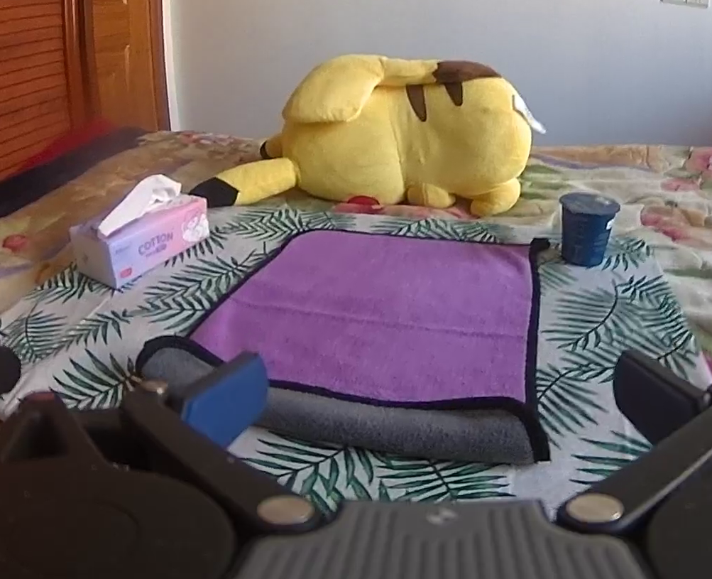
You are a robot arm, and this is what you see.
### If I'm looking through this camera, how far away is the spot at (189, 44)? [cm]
185.2 centimetres

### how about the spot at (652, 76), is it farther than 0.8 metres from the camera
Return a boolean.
true

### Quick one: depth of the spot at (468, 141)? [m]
0.697 metres

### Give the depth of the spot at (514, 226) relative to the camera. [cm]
63.0 centimetres

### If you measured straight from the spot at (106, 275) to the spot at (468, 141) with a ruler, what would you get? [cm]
49.9 centimetres

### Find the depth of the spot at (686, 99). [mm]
1377 millimetres

